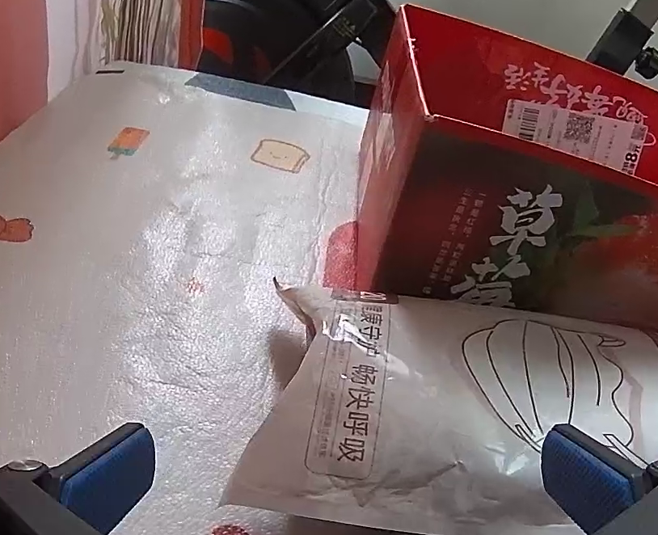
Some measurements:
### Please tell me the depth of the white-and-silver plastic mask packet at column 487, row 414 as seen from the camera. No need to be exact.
213 mm

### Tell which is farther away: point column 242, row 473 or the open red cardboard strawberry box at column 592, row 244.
The open red cardboard strawberry box at column 592, row 244

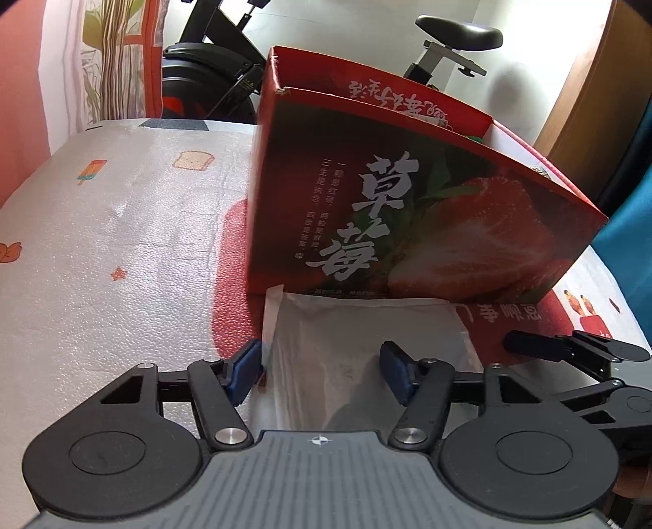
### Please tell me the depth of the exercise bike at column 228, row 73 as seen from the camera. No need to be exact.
609 mm

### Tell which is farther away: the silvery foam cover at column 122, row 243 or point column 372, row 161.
The silvery foam cover at column 122, row 243

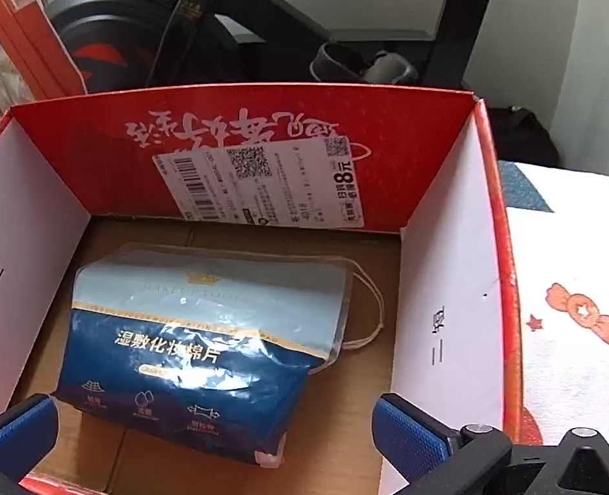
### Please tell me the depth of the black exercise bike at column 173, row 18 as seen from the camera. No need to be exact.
677 mm

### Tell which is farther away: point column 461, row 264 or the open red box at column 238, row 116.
The open red box at column 238, row 116

